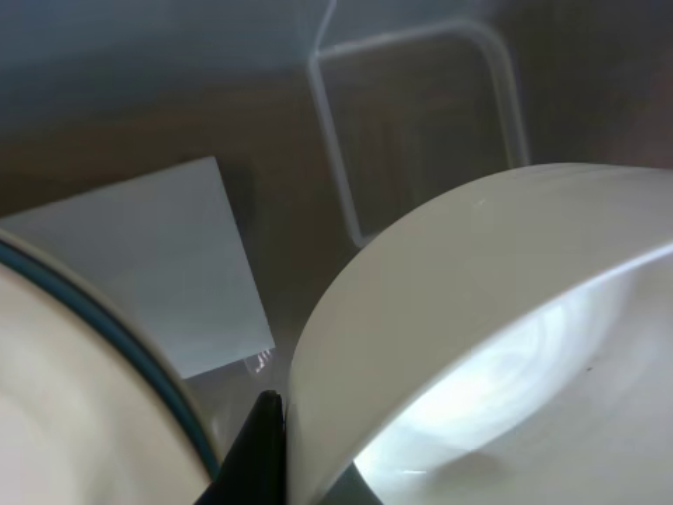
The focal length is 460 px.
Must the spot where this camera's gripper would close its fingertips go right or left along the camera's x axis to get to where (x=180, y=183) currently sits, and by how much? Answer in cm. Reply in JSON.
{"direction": "left", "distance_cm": 4.4}

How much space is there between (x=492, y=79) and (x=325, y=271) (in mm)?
100

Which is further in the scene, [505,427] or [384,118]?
[384,118]

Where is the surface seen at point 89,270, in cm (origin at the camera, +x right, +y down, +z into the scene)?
(-8.4, 0.6, 14.8)

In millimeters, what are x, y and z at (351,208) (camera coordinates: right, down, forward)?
(5, -17, 173)

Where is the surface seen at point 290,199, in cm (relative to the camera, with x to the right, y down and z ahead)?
(-1.7, -1.9, 16.6)

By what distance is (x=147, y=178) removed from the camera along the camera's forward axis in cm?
15.0

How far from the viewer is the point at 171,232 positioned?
0.15m

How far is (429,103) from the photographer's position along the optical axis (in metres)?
0.18

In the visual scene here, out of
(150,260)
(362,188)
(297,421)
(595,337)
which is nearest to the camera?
(297,421)

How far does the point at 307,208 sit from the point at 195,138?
0.153 ft

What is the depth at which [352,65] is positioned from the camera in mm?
167

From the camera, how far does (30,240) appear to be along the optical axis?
14.1 cm

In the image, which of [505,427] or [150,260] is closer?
[505,427]

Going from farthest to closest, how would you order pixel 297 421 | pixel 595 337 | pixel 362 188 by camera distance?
pixel 362 188 → pixel 595 337 → pixel 297 421

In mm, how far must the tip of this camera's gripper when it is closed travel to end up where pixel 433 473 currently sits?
56

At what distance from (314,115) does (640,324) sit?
0.12 meters

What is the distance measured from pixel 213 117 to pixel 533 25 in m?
0.13

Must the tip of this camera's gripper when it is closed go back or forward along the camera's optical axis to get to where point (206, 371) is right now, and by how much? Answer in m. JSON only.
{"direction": "forward", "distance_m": 0.068}

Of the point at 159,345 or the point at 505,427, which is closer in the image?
the point at 505,427

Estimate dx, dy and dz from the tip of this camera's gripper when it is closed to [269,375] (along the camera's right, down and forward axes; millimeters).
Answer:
(-15, 12, 76)

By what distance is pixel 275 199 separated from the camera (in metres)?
0.16

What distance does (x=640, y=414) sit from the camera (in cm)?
11.9

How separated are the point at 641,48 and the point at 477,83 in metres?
0.08

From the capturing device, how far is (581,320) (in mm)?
117

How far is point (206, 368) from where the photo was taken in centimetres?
16.3

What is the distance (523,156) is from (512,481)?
12.4 cm
